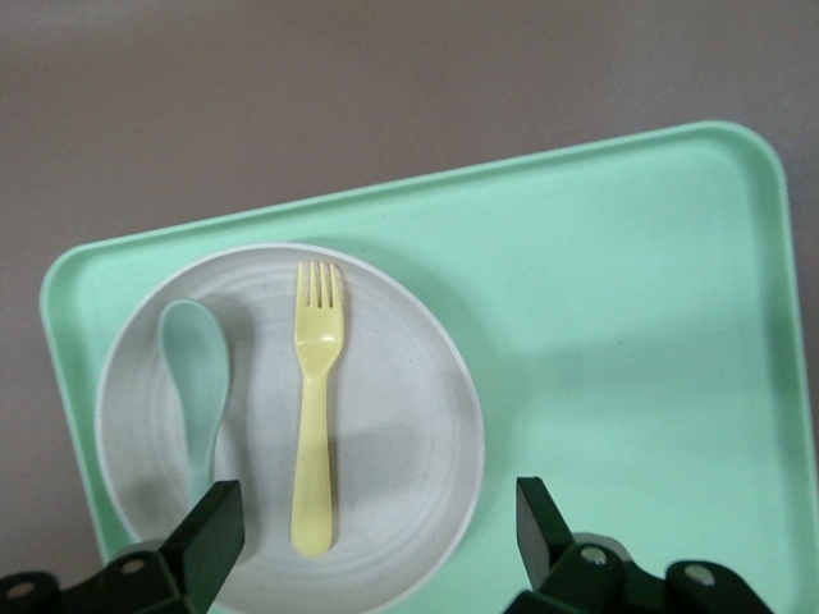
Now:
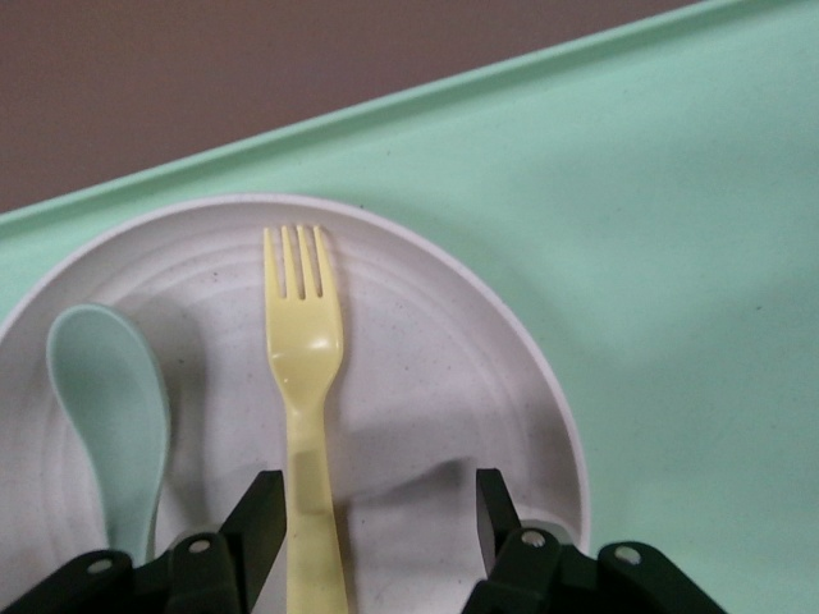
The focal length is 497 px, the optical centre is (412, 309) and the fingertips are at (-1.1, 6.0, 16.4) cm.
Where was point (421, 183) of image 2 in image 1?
[404, 238]
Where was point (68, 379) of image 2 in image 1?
[170, 346]
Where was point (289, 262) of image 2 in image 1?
[313, 284]
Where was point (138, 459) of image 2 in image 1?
[208, 400]
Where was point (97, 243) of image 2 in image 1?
[196, 263]
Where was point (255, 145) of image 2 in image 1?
[296, 206]
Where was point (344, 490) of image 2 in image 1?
[336, 432]
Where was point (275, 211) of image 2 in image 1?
[307, 253]
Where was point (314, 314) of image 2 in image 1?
[326, 318]
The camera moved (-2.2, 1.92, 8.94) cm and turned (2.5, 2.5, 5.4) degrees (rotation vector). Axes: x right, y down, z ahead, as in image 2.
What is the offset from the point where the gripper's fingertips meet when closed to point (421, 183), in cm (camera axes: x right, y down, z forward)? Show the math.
Same point in image 1: (404, 238)
Lens distortion: small
With the camera's turn undone = (404, 238) rotated by (-2.5, -2.5, -5.4) degrees = (377, 262)
Disparity in y = 262 - 183 = 79 px
Pixels from centre = 262 - 309 = -47 px
Depth = (focal length × move down - pixels from centre × move ahead) / disparity = (497 × 1.92 - (-47) × 8.94) / 79 = (954.24 - (-420.18)) / 79 = 1374.42 / 79 = 17.4 cm
Right of the camera = (x - centre x) × depth / focal length = (421 - 412) × 17.4 / 497 = 0.3 cm
Down from the camera = (y - centre y) × depth / focal length = (183 - 309) × 17.4 / 497 = -4.4 cm
From the fingertips = (right, down, depth) - fingertips = (0.3, -4.4, 17.4) - (-1.1, 6.0, 16.4) = (1.4, -10.4, 1.0) cm
If I closed now, would that point be between the fingertips? no
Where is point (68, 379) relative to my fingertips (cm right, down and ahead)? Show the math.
Same point in image 1: (170, 346)
Lens distortion: small
With the camera's turn undone = (170, 346) rotated by (-2.5, -2.5, -5.4) degrees = (147, 393)
Disparity in x = 147 - 68 = 79 px
Pixels from centre = 147 - 412 = -265 px
Depth = (focal length × move right - pixels from centre × move ahead) / disparity = (497 × (-2.2) - (-265) × 8.94) / 79 = (-1093.4 - (-2369.1)) / 79 = 1275.7 / 79 = 16.1 cm
Right of the camera ≈ -11.3 cm
Down from the camera ≈ 2.3 cm
From the fingertips = (right, down, depth) - fingertips = (-11.3, 2.3, 16.1) - (-1.1, 6.0, 16.4) = (-10.2, -3.7, -0.3) cm
If I closed now, would that point be between the fingertips? no
